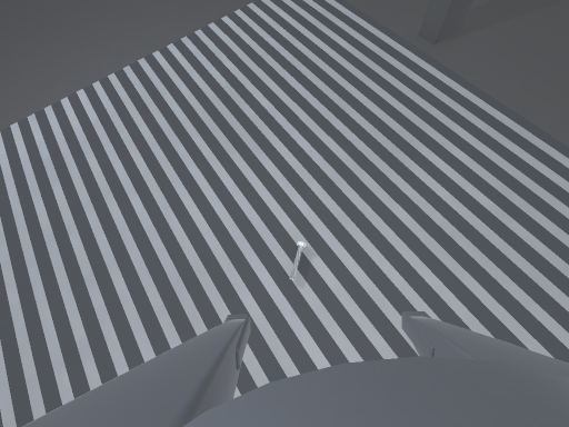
Looking at the image, how far left or right of the fingertips is the surface at (228, 247) in centimeters? -> 6.7 cm left
Looking at the image, how far left or right of the fingertips is the bolt in centimeters? -> 0.9 cm left
Looking at the image, how far left or right of the fingertips is the surface at (29, 237) in centimeters? -> 25.6 cm left
Looking at the image, how far left or right of the fingertips is the surface at (545, 246) in centimeters? -> 17.9 cm right
Distance from the jaw tips to the surface at (545, 246) along the approach axis in centimeters? -> 11.6 cm
